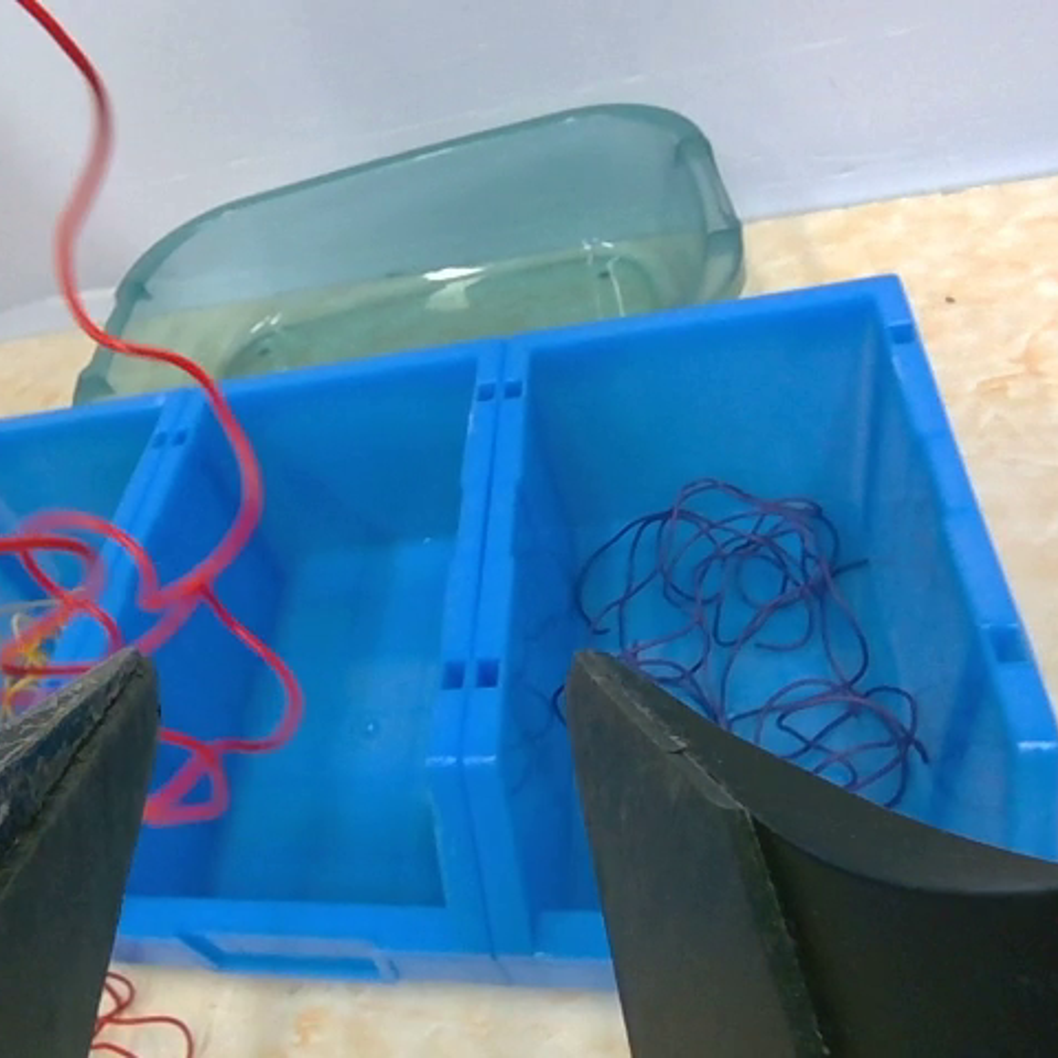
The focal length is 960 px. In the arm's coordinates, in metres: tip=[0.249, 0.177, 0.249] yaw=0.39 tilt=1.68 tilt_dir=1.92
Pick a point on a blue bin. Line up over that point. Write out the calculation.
Blue bin: at (373, 596)
Where the gripper would land: below the image
Offset right in the image ≈ -0.074 m
Offset up in the image ≈ 0.236 m
Image right, in the arm's axes = (cos(yaw), sin(yaw)) = (cos(0.39), sin(0.39)) = (0.925, 0.380)
Image up, in the arm's axes = (-sin(yaw), cos(yaw)) = (-0.380, 0.925)
Move = offset right × image right + offset up × image up = -0.074 × (0.925, 0.380) + 0.236 × (-0.380, 0.925) = (-0.158, 0.190) m
Target = tip + move = (0.249, 0.177) + (-0.158, 0.190) = (0.091, 0.367) m
Distance to move = √((-0.158)² + 0.190²) = 0.247 m
Lined up before moving (within 0.02 m)? 0.247 ≥ 0.02, so no
